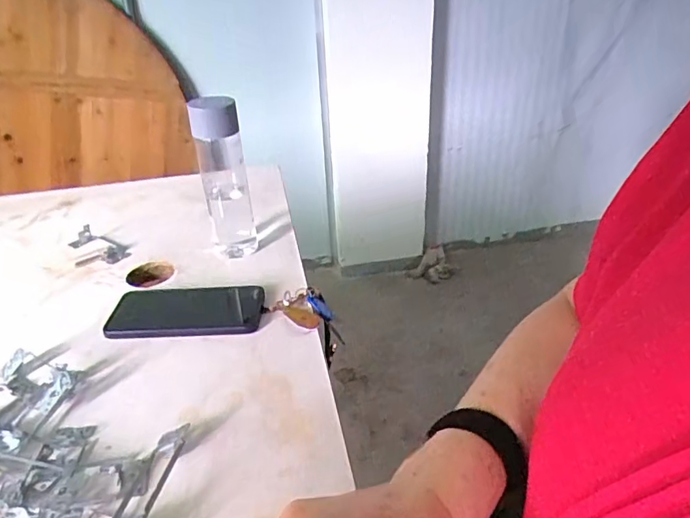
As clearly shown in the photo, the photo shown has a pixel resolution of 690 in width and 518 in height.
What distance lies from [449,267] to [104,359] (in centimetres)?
144.2

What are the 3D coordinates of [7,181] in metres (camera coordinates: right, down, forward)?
(-0.961, -0.222, 1.482)

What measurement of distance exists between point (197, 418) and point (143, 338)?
13.9 centimetres

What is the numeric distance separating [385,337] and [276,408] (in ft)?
3.937

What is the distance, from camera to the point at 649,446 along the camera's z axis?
0.198m

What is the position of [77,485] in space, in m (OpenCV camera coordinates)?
(-0.201, 0.170, 0.390)

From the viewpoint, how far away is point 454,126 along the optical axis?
1548mm

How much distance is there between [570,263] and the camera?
71.53 inches

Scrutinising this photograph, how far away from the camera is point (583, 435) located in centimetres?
23.0

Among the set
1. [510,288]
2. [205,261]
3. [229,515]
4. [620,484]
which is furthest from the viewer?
[510,288]

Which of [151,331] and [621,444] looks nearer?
[621,444]

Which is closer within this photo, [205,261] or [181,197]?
[205,261]

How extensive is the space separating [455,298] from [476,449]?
1.412 metres

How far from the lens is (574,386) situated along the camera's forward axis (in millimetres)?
257

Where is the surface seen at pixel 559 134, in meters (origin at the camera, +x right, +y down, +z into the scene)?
(0.760, -0.440, 1.841)

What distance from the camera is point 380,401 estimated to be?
53.92 inches

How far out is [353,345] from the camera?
157.8 cm

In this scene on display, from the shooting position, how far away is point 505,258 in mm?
1837

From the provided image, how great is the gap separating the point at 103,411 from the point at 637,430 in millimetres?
428

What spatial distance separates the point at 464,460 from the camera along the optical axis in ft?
0.989

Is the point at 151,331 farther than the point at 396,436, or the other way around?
the point at 396,436

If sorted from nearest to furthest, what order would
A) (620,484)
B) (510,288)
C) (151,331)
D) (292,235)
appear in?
(620,484) → (151,331) → (292,235) → (510,288)

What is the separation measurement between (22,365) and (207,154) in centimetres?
30.2
